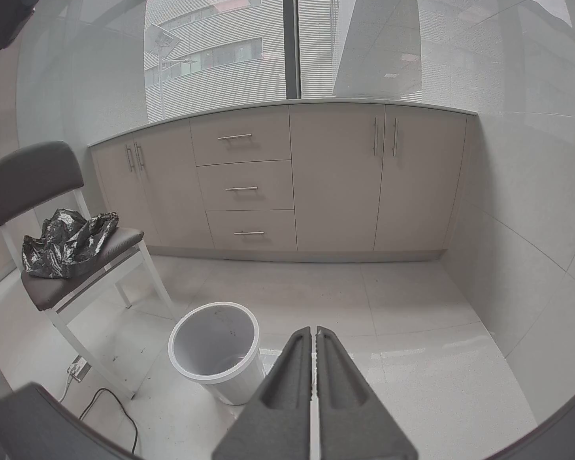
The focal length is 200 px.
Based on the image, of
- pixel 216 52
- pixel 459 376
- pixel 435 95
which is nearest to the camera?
pixel 459 376

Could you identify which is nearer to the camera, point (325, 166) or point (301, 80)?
point (325, 166)

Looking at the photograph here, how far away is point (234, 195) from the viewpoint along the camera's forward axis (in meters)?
0.94

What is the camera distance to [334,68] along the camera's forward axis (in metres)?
0.97

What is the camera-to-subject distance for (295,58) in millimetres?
953

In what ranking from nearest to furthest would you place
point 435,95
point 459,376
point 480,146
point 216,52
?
point 459,376 < point 480,146 < point 435,95 < point 216,52

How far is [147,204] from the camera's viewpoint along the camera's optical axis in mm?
1044

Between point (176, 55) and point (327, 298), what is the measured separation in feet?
5.96

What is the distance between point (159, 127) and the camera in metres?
0.83

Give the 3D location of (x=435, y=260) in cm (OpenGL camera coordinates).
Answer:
(84.1, -18.1, -98.7)

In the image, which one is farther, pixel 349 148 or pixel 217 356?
pixel 349 148

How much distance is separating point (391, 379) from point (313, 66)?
1.52m

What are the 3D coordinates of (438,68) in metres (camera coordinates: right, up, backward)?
(0.819, 0.899, -0.757)

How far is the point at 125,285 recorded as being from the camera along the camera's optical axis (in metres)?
1.01

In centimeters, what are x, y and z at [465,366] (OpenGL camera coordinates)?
(58.4, -47.1, -45.9)

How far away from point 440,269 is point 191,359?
117.8cm

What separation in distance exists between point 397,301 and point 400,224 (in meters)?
0.35

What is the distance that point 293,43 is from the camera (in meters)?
0.91

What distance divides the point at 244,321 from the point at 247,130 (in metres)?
0.70

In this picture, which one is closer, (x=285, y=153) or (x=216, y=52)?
(x=285, y=153)

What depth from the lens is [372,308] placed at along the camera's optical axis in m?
0.78

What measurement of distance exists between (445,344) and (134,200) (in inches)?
65.12

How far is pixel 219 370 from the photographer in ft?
1.97
